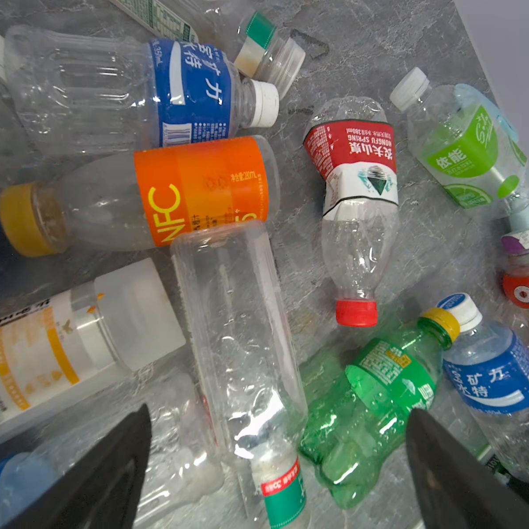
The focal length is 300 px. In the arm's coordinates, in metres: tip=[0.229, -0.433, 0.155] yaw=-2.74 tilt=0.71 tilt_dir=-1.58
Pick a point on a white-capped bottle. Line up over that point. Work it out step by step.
White-capped bottle: pixel (105, 96)
Where the gripper would land: (219, 379)
Error right in the image ~ -0.072 m
Error up in the image ~ 0.155 m
Image right, in the arm's axes = (cos(yaw), sin(yaw)) = (cos(-2.74), sin(-2.74)) = (-0.920, -0.391)
Image up, in the arm's axes = (-sin(yaw), cos(yaw)) = (0.391, -0.920)
Move = error right * image right + error up * image up = -0.072 * (-0.920, -0.391) + 0.155 * (0.391, -0.920) = (0.127, -0.114) m
New position = tip + move = (0.229, -0.433) + (0.127, -0.114) = (0.356, -0.547) m
Distance to move = sqrt(0.127**2 + (-0.114)**2) = 0.171 m
Lined up already (within 0.02 m)? 0.171 >= 0.02, so no
